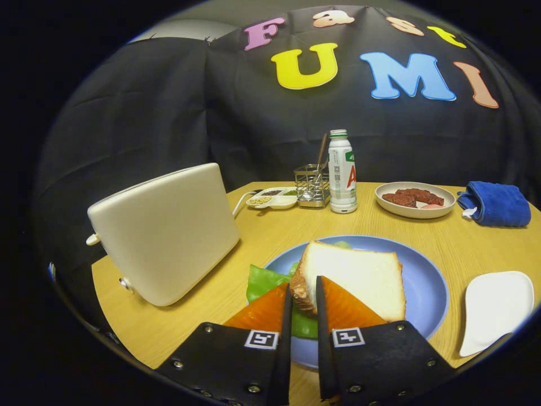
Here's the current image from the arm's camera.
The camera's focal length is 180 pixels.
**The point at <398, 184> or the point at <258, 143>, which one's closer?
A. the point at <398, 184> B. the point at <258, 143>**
A. the point at <398, 184>

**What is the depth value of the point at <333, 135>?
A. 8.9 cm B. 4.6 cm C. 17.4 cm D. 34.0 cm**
D. 34.0 cm

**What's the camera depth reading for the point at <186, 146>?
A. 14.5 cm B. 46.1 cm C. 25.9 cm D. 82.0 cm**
D. 82.0 cm

